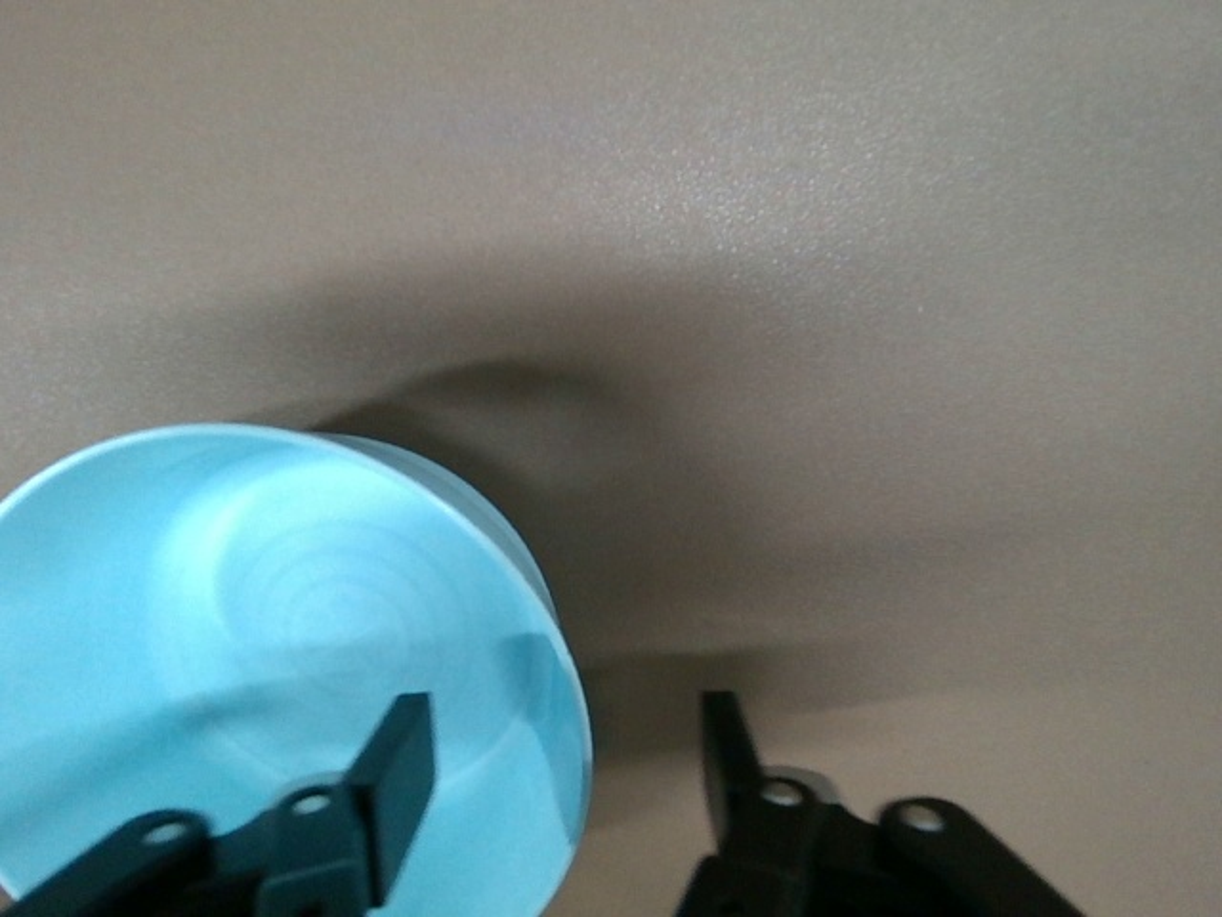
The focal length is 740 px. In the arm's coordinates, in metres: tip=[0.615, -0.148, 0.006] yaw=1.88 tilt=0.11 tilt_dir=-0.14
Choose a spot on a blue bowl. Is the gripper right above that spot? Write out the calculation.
Blue bowl: pixel (226, 593)
Spot straight below the gripper: (567, 730)
Gap right in the picture: about -0.082 m
Gap up in the picture: about 0.025 m
Picture right, in the arm's axes = (cos(yaw), sin(yaw)) = (cos(1.88), sin(1.88)) = (-0.304, 0.953)
Picture up, in the arm's axes = (-sin(yaw), cos(yaw)) = (-0.953, -0.304)
Move = gap right * picture right + gap up * picture up = -0.082 * (-0.304, 0.953) + 0.025 * (-0.953, -0.304) = (0.001, -0.086) m
Goal = tip + move = (0.615, -0.148) + (0.001, -0.086) = (0.616, -0.234) m
Length of the move = sqrt(0.001^2 + (-0.086)^2) = 0.086 m
Lined up (within 0.02 m)? 0.086 >= 0.02, so no
